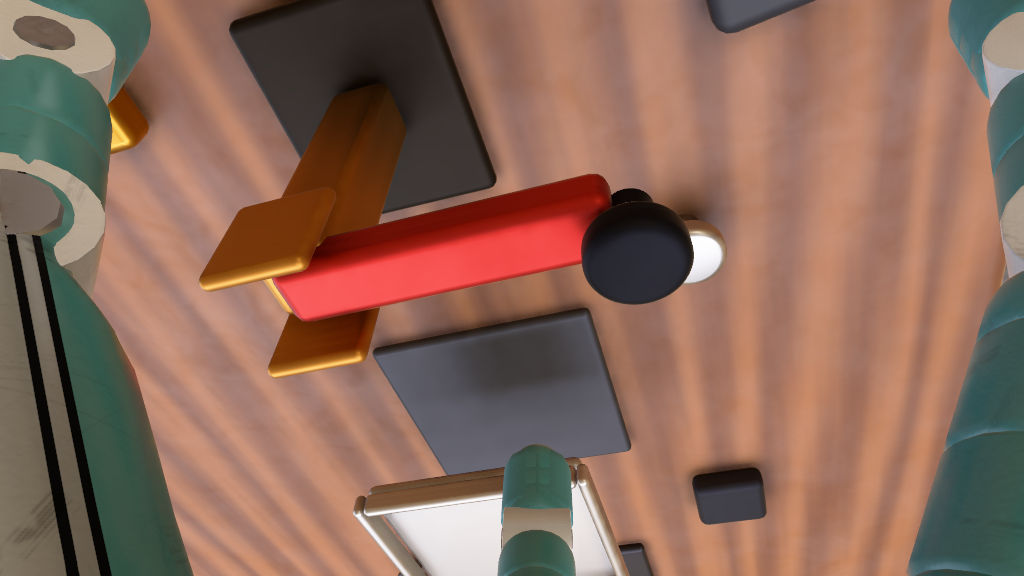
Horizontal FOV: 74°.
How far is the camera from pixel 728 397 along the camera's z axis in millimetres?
453

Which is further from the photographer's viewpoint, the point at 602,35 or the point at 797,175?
the point at 797,175

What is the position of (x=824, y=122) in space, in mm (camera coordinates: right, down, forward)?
(147, -78, 323)

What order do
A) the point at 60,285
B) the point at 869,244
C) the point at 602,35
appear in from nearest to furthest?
the point at 60,285
the point at 602,35
the point at 869,244

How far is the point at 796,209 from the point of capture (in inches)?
13.98

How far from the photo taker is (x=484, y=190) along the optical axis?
1.162 ft

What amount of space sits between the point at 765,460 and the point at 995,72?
455 mm

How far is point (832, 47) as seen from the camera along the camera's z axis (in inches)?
11.79

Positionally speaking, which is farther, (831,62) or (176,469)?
(176,469)

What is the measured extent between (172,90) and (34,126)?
279 mm

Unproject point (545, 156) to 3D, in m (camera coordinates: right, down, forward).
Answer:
(0.017, -0.065, 0.340)

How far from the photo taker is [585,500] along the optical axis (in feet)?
1.099

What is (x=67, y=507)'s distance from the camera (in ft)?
0.171

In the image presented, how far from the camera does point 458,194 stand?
1.132ft

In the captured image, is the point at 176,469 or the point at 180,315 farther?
the point at 176,469

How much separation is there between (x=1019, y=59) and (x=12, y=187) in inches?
4.52

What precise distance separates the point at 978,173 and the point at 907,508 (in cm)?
30.9

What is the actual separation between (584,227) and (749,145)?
0.172 metres

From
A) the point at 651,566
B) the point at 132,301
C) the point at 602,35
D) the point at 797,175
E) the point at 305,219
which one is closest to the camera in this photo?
the point at 305,219

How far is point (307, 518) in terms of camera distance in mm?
573

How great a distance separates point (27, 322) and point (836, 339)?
429mm

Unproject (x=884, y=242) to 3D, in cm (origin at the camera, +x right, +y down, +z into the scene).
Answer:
(19.9, -2.4, 36.7)

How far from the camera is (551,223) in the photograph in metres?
0.197
